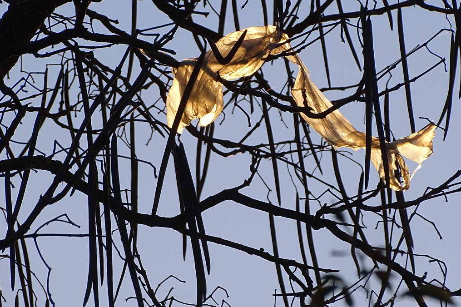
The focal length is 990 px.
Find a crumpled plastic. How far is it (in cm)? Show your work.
Position in the image: (301, 96)
Edge pixels: (183, 61), (427, 156)
Size in the image = sqrt((427 - 183)^2 + (156 - 61)^2) = 262 px
Physical size: about 54.0 cm
Distance from the camera = focal length * physical size / size in the image = 990 * 54.0 / 262 = 204.0 cm
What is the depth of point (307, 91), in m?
2.171
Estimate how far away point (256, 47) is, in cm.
203.2
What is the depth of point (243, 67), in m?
2.037
